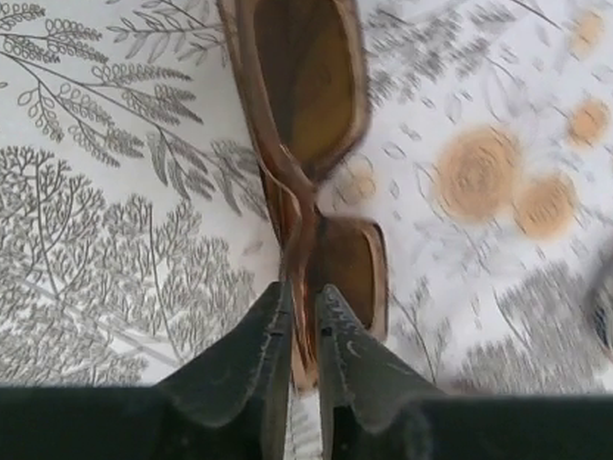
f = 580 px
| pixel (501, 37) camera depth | 21 cm. |
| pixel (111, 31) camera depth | 17 cm. |
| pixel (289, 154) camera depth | 17 cm. |
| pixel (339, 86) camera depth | 18 cm. |
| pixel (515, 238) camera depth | 25 cm. |
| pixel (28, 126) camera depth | 17 cm. |
